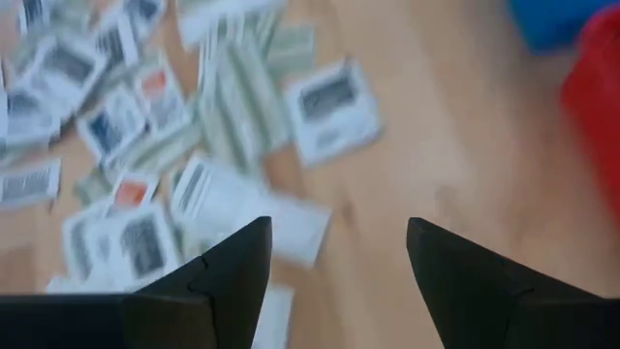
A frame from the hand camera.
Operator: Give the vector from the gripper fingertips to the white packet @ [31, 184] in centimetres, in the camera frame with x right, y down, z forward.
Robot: (-23.6, -1.0, 14.1)
